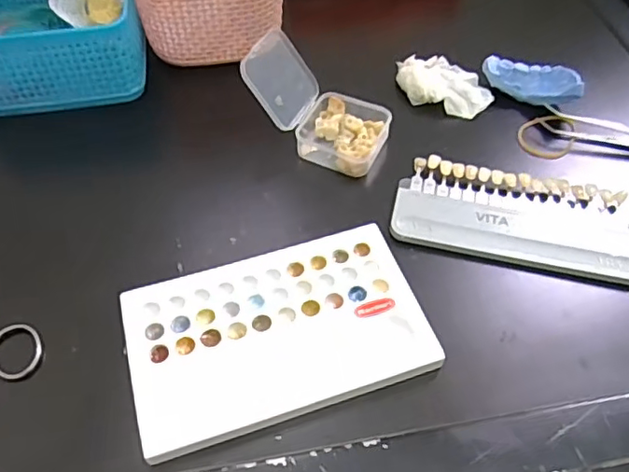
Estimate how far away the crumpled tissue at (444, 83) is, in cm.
43.2
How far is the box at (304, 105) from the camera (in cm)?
38.7
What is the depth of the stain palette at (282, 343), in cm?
31.0
